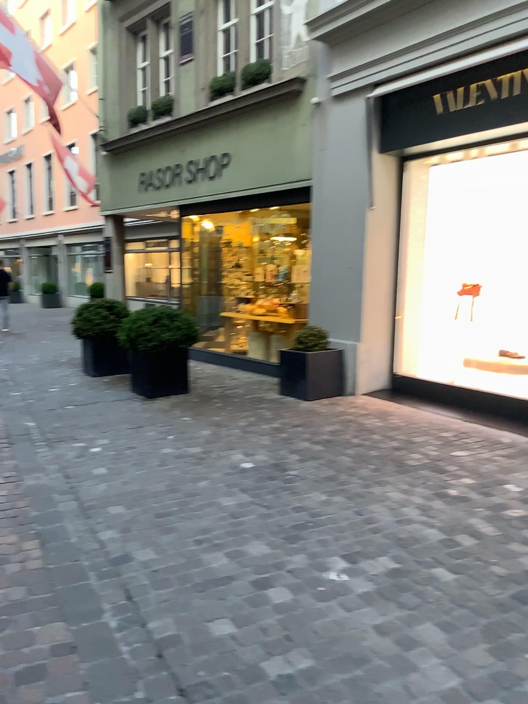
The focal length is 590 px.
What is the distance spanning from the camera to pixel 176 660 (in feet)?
6.63

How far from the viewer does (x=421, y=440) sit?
4547mm

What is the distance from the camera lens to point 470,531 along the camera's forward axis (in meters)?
3.01

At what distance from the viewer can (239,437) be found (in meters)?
4.70

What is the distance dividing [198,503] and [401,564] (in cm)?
124

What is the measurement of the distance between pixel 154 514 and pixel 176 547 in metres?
0.42

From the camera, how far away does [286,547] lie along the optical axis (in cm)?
285

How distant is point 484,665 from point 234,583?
103cm

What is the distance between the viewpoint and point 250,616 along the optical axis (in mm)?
2271

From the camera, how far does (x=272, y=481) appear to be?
376 cm

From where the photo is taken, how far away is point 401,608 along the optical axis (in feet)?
7.62

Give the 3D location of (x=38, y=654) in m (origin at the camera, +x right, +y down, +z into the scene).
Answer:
(-0.78, 1.07, 2.03)

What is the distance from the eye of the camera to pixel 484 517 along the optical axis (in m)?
3.17

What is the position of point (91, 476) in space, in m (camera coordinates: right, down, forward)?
(-1.13, 0.86, 3.85)

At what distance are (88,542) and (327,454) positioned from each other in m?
1.95

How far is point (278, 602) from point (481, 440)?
272 centimetres

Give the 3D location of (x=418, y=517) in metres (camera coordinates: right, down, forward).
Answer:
(0.84, 0.94, 3.19)
